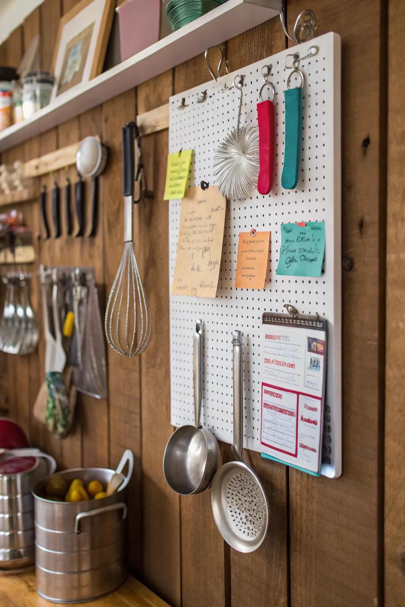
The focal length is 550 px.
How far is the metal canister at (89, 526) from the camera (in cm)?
124.0
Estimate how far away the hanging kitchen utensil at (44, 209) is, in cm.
174.3
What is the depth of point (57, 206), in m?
1.67
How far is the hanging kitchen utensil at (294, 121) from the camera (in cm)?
87.6
